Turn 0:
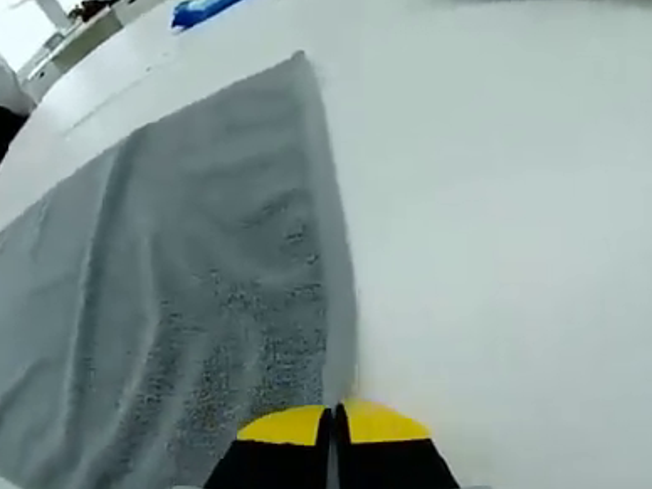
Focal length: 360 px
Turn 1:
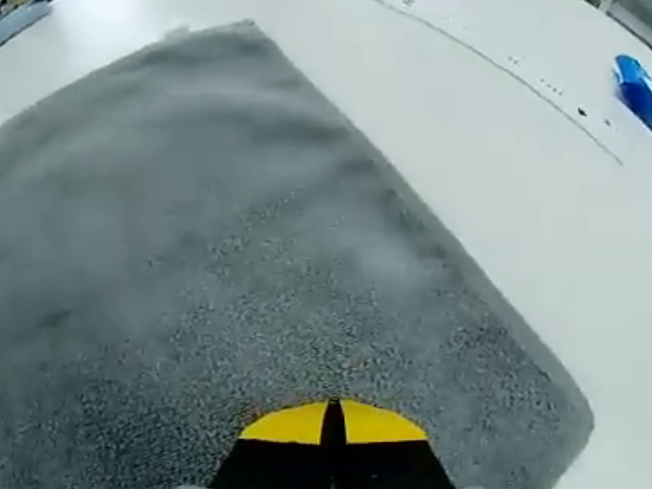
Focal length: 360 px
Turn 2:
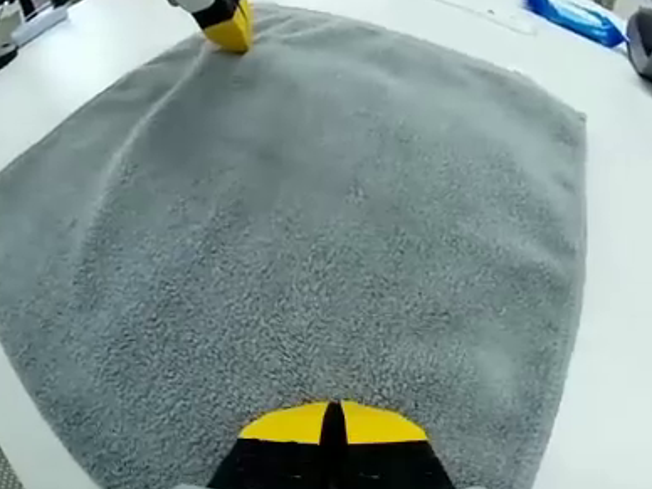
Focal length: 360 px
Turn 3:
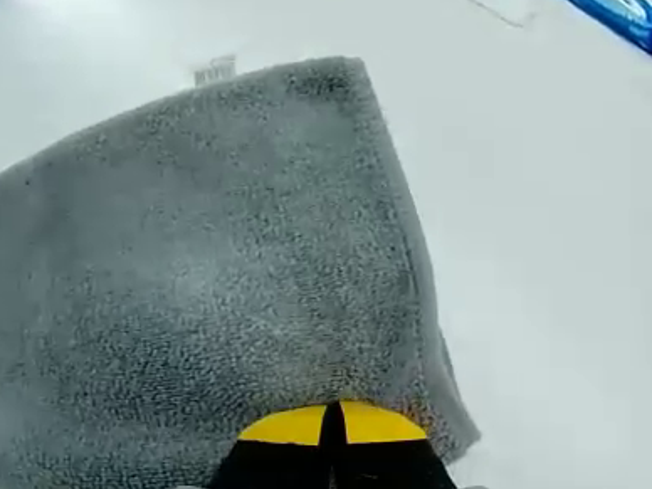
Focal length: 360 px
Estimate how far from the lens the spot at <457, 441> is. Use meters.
~0.11 m
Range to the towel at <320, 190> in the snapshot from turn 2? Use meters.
~0.17 m
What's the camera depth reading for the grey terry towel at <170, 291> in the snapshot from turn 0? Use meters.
~0.19 m
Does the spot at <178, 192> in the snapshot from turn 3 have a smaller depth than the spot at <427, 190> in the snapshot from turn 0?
yep
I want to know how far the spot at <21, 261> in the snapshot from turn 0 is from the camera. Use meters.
~0.30 m
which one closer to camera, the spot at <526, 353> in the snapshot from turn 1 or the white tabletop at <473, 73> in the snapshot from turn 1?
the spot at <526, 353> in the snapshot from turn 1
